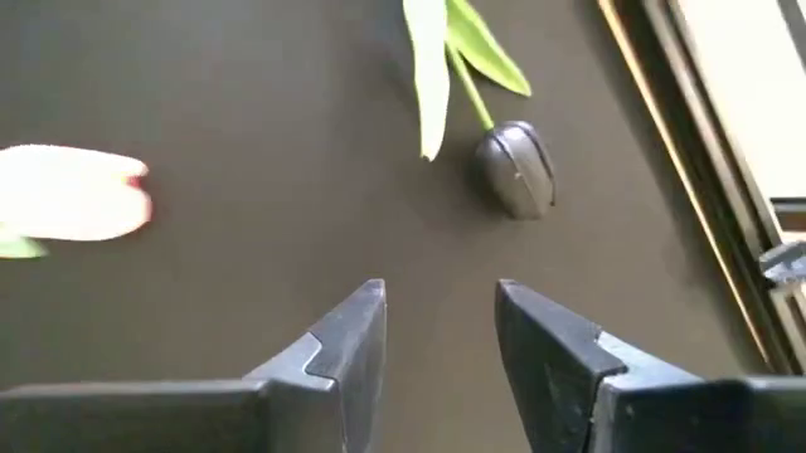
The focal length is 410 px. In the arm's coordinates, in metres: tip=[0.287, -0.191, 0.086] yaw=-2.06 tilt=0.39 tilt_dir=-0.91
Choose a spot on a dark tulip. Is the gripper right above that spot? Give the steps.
Dark tulip: pixel (510, 152)
Spot straight below the gripper: (400, 263)
Gap right in the picture ≈ 0.044 m
Gap up in the picture ≈ 0.051 m
Picture right, in the arm's axes = (cos(yaw), sin(yaw)) = (cos(-2.06), sin(-2.06)) = (-0.470, -0.883)
Picture up, in the arm's axes = (-sin(yaw), cos(yaw)) = (0.883, -0.470)
Move = gap right × picture right + gap up × picture up = 0.044 × (-0.470, -0.883) + 0.051 × (0.883, -0.470) = (0.024, -0.063) m
New position = tip + move = (0.287, -0.191) + (0.024, -0.063) = (0.311, -0.254) m
Length of the move = √(0.024² + (-0.063)²) = 0.067 m
Lined up (within 0.02 m)? 0.067 ≥ 0.02, so no
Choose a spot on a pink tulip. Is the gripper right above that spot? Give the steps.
Pink tulip: pixel (73, 199)
Spot straight below the gripper: (400, 263)
Gap right in the picture ≈ -0.130 m
Gap up in the picture ≈ 0.028 m
Picture right, in the arm's axes = (cos(yaw), sin(yaw)) = (cos(-2.06), sin(-2.06)) = (-0.470, -0.883)
Picture up, in the arm's axes = (-sin(yaw), cos(yaw)) = (0.883, -0.470)
Move = gap right × picture right + gap up × picture up = -0.130 × (-0.470, -0.883) + 0.028 × (0.883, -0.470) = (0.086, 0.102) m
New position = tip + move = (0.287, -0.191) + (0.086, 0.102) = (0.373, -0.089) m
Length of the move = √(0.086² + 0.102²) = 0.133 m
Lined up (within 0.02 m)? 0.133 ≥ 0.02, so no
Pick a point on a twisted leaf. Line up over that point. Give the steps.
Twisted leaf: pixel (471, 38)
Spot straight below the gripper: (400, 263)
Gap right in the picture ≈ 0.031 m
Gap up in the picture ≈ 0.107 m
Picture right, in the arm's axes = (cos(yaw), sin(yaw)) = (cos(-2.06), sin(-2.06)) = (-0.470, -0.883)
Picture up, in the arm's axes = (-sin(yaw), cos(yaw)) = (0.883, -0.470)
Move = gap right × picture right + gap up × picture up = 0.031 × (-0.470, -0.883) + 0.107 × (0.883, -0.470) = (0.080, -0.078) m
New position = tip + move = (0.287, -0.191) + (0.080, -0.078) = (0.367, -0.269) m
Length of the move = √(0.080² + (-0.078)²) = 0.112 m
Lined up before moving (within 0.02 m)? 0.112 ≥ 0.02, so no
